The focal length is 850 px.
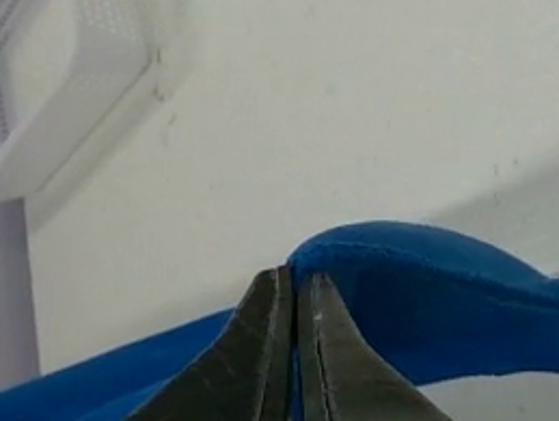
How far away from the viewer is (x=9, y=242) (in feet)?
3.353

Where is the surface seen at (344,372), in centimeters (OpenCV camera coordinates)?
(0.7, 1.8, 9.4)

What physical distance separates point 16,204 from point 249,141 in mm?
458

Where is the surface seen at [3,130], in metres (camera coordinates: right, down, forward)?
(-0.329, -0.096, 1.016)

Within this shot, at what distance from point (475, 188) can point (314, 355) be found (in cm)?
44.2

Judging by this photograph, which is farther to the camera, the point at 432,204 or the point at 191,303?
the point at 191,303

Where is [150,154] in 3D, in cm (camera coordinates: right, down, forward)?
(-12.3, -5.4, 81.0)

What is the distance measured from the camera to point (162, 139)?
31.28 inches

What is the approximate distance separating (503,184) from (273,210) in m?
0.215

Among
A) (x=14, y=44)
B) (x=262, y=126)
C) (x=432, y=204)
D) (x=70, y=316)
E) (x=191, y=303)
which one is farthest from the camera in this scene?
(x=14, y=44)

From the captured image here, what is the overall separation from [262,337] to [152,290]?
27.76 inches

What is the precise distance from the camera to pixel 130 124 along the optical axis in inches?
32.94

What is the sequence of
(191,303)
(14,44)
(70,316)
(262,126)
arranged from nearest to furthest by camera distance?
(262,126)
(191,303)
(70,316)
(14,44)

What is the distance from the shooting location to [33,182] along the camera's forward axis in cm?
93.3

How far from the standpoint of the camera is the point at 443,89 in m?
0.546

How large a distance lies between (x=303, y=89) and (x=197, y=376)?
56.7 cm

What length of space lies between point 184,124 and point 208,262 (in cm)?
12.9

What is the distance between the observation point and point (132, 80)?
0.826 meters

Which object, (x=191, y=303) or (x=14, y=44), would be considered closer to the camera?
(x=191, y=303)

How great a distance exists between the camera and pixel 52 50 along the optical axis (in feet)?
3.156

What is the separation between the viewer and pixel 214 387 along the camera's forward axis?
0.091 meters

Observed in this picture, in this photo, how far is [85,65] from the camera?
2.441ft
